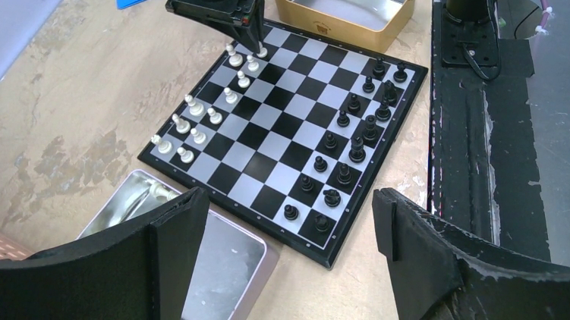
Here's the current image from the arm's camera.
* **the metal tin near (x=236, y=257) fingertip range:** 9.5 inches
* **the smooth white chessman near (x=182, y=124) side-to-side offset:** left by 6.2 inches
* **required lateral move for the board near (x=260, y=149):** left
